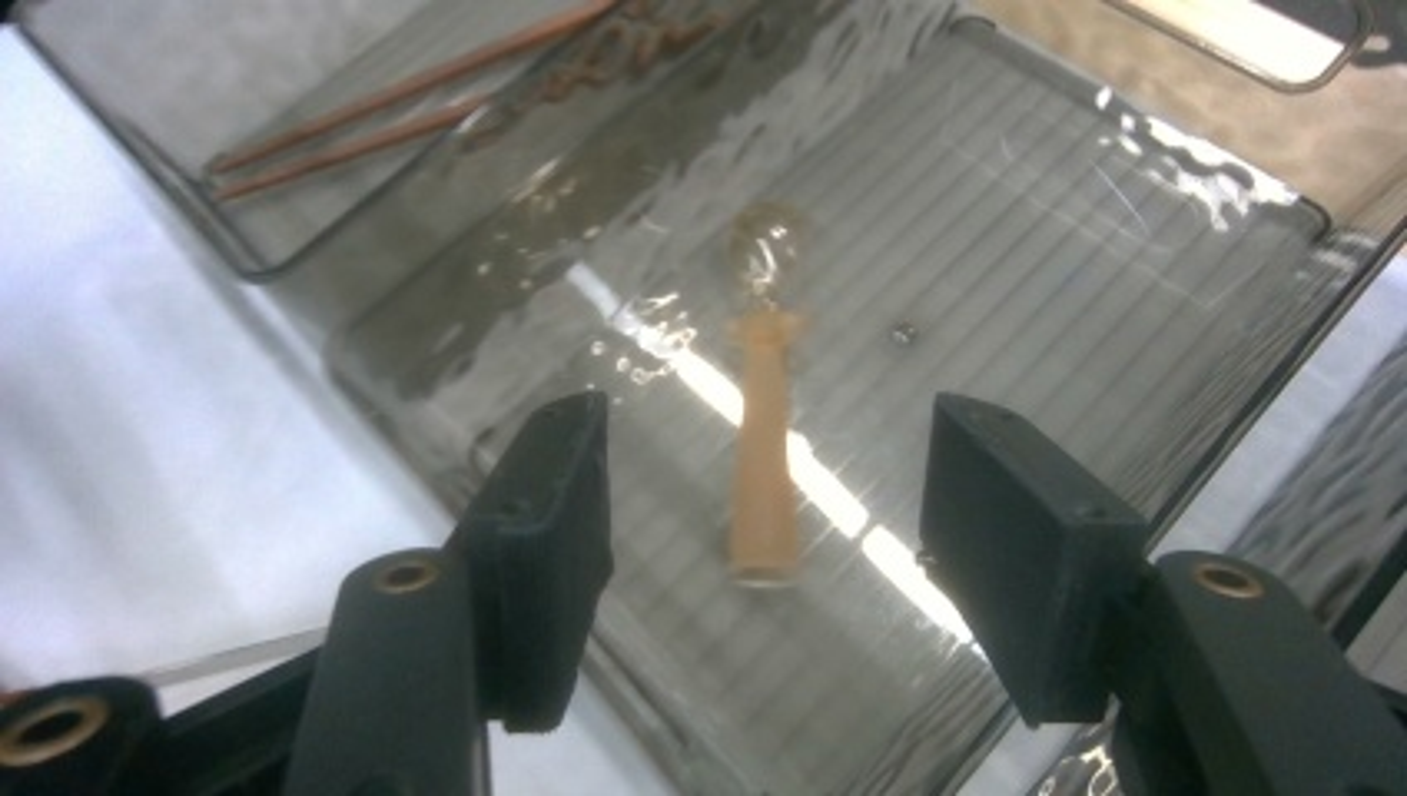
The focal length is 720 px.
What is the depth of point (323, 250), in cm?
17.4
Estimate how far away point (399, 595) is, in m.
0.07
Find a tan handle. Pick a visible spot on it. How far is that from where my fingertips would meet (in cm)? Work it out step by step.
Where the fingertips would meet: at (759, 453), depth ≈ 11.2 cm
Tan handle: at (764, 548), depth ≈ 20.2 cm
Ahead = object depth - fingertip depth = 20.2 - 11.2 = 9.0 cm
Right of the fingertips ≈ 0.9 cm
Down from the fingertips ≈ 3.3 cm
Straight-line distance = √(ahead² + right² + down²) = √(9.0² + 0.9² + 3.3²) = 9.6 cm
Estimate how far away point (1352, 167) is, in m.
0.22
